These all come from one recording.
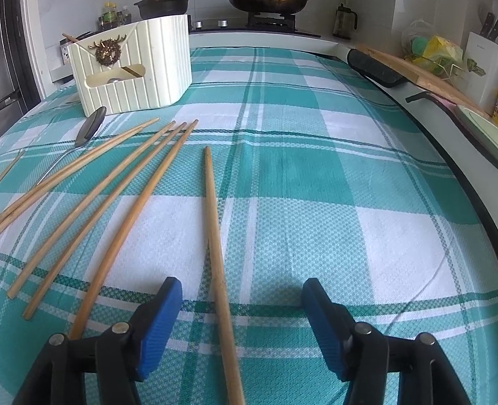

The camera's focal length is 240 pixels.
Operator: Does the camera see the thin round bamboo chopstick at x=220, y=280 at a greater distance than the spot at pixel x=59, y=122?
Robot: No
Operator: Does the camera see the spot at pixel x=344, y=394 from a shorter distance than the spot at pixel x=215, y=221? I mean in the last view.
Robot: Yes
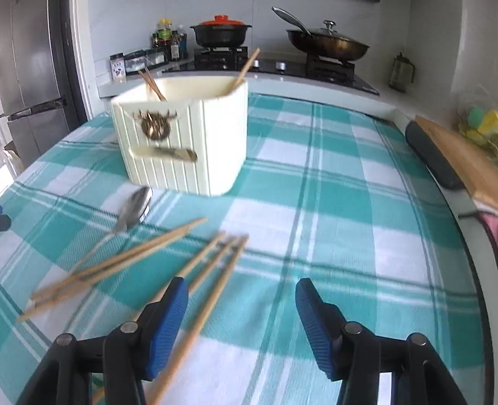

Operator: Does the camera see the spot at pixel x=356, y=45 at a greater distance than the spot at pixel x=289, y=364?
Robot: Yes
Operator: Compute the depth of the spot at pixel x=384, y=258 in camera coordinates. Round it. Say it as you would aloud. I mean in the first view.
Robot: Thirteen centimetres
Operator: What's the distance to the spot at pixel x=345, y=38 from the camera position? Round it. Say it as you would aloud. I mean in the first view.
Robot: Eighty-seven centimetres
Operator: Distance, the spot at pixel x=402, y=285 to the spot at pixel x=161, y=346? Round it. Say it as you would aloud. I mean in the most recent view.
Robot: Twenty-four centimetres
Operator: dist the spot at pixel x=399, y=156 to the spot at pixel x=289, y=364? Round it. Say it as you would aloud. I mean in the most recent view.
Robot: Forty-six centimetres
